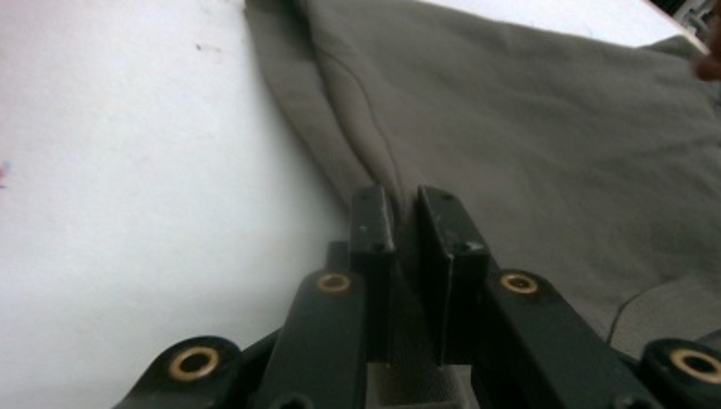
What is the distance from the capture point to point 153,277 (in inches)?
4.13

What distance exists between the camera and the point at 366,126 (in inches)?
5.39

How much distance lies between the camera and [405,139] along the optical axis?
157mm

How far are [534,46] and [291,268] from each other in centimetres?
21.7

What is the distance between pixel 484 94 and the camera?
20.5 centimetres

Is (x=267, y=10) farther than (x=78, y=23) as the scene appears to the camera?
Yes

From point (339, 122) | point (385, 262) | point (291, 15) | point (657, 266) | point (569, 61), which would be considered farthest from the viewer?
point (569, 61)

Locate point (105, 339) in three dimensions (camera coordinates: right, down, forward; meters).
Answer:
(-0.060, 0.032, 0.093)

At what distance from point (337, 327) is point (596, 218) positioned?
6.18 inches

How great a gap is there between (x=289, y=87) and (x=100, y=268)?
95mm

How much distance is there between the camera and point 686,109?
252mm

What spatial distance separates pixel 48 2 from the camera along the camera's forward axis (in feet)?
0.523

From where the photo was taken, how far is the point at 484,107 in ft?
0.651

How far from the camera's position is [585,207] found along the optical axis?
0.176 meters

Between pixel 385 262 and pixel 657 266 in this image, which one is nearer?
pixel 385 262

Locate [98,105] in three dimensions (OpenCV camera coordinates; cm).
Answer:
(-8.9, -3.3, 13.5)

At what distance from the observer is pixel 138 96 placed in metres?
0.143

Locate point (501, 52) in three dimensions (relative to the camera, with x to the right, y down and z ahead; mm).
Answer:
(83, -89, 234)

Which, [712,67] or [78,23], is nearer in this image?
[78,23]

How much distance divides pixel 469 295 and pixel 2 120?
0.143 metres

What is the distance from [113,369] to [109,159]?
2.56 inches

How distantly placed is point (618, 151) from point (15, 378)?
0.253 metres

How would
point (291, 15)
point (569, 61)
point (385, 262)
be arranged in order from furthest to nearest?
1. point (569, 61)
2. point (291, 15)
3. point (385, 262)
